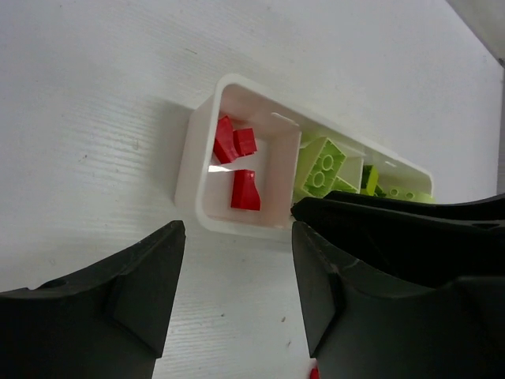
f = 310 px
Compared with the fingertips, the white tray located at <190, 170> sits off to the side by 3.6 cm to the left.
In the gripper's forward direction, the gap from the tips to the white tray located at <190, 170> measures 5.8 cm.
